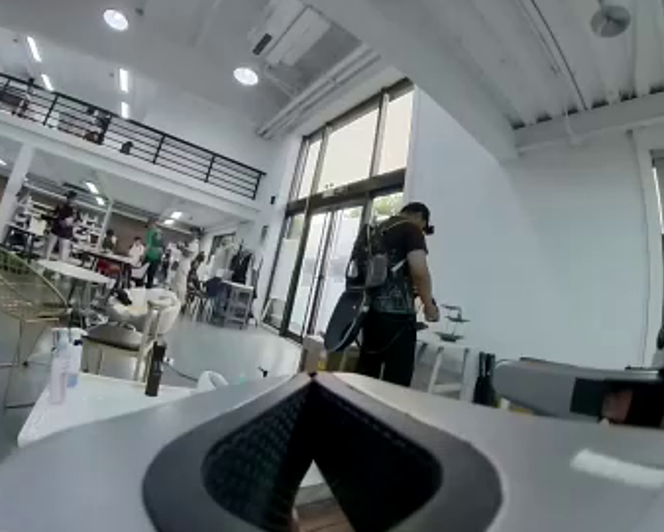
[request] Please estimate how far the surface at (456, 173) lies from the surface at (287, 179). Give it in m.
[reply] ~4.2 m
[request] Quick one: depth of the surface at (462, 267)? Give it in m.
[reply] That's 2.6 m.
[request] Is the distance from the camera to the surface at (236, 377) smaller than the distance from the camera to the surface at (354, 191)?
[reply] Yes.
[request] Distance of the surface at (238, 373) from camera < 4 m?
[reply] Yes.
